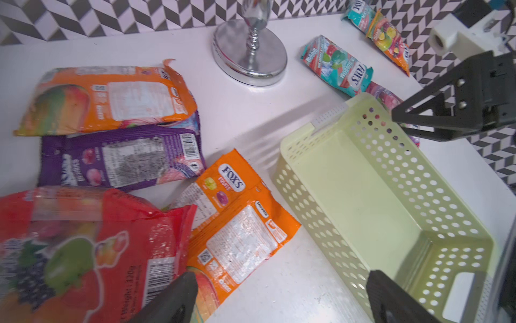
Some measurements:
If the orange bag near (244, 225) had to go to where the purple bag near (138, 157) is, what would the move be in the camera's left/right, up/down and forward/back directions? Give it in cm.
12.8 to the left, 7.7 up, 0.1 back

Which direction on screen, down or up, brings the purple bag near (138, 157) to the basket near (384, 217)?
down

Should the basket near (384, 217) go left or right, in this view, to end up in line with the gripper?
left

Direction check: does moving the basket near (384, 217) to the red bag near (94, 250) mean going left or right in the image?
left

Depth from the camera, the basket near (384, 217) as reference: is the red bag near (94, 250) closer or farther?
closer

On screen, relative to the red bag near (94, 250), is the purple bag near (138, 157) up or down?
up

